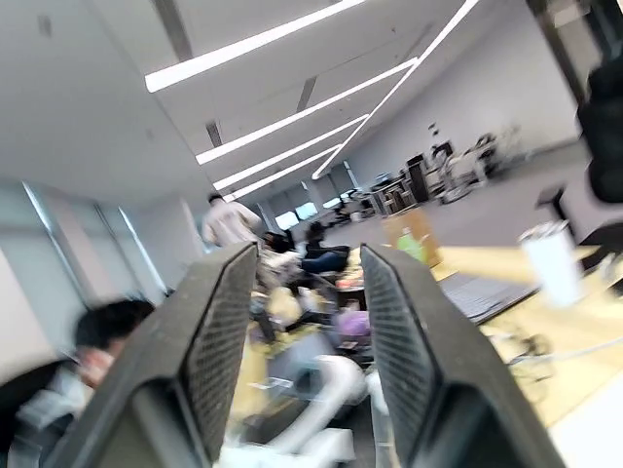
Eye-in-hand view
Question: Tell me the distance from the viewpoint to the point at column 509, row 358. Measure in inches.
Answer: 25.1 in, roughly.

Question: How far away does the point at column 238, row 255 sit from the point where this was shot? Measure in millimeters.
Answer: About 81 mm.

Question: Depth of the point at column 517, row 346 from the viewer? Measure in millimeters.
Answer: Around 661 mm.

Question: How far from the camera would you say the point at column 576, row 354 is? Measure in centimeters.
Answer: Approximately 56.7 cm.

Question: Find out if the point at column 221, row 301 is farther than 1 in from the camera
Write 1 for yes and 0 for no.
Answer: 1

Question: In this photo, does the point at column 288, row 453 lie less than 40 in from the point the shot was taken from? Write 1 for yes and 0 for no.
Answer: 1

